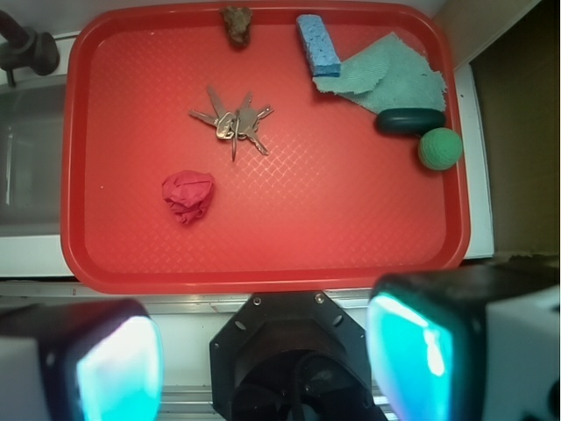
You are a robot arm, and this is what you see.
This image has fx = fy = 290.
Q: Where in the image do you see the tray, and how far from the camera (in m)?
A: (351, 229), 0.29 metres
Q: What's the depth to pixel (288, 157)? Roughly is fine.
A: 0.29 metres
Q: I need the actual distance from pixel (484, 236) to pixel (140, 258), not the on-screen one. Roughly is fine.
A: 0.36 metres
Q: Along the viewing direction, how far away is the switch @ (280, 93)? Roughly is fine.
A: Switch not found
